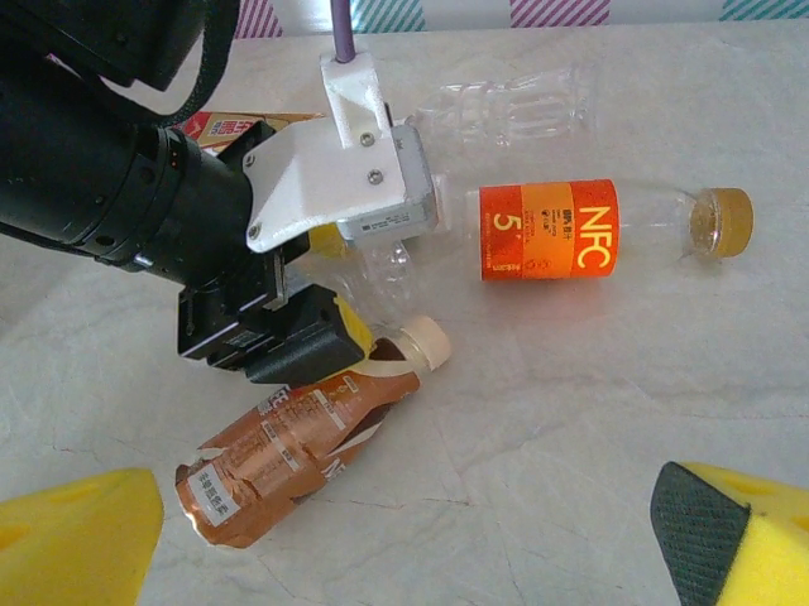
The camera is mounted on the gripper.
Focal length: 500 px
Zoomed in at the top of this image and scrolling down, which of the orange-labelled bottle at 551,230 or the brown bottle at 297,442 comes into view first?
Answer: the orange-labelled bottle
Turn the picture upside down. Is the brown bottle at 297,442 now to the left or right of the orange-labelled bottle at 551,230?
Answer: right
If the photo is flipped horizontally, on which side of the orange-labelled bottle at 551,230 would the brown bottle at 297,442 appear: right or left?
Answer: right
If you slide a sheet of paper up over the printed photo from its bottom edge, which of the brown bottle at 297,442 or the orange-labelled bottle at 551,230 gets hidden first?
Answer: the brown bottle
